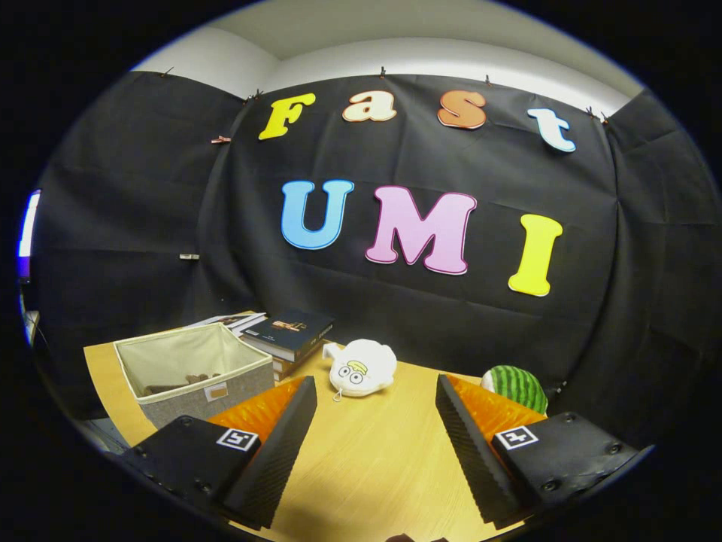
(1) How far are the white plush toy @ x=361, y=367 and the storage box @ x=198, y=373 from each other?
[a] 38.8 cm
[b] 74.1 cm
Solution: [a] 38.8 cm
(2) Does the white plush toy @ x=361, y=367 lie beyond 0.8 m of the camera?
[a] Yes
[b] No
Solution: [b] No
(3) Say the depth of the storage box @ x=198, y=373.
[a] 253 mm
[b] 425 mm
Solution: [b] 425 mm
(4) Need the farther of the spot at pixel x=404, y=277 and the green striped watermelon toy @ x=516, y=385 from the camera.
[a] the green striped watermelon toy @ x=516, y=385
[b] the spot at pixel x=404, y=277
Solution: [b] the spot at pixel x=404, y=277
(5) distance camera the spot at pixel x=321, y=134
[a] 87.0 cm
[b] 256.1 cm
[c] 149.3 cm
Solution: [a] 87.0 cm
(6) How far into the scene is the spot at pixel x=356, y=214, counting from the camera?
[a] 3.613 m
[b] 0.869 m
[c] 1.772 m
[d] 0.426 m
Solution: [b] 0.869 m
